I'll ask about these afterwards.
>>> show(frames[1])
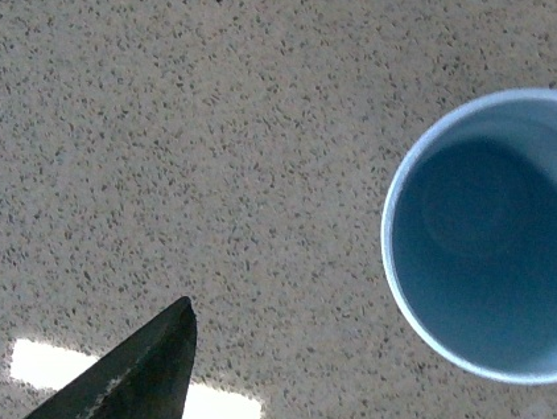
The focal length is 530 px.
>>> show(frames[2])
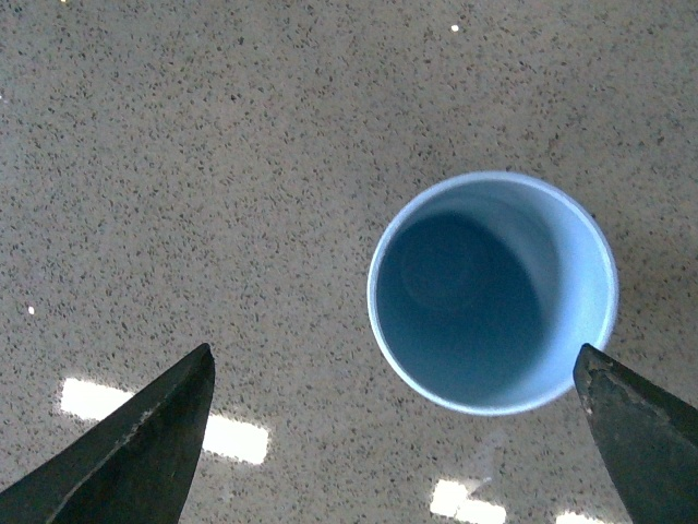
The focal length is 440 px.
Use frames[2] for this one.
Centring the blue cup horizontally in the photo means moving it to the left.
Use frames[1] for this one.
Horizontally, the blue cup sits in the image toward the right.
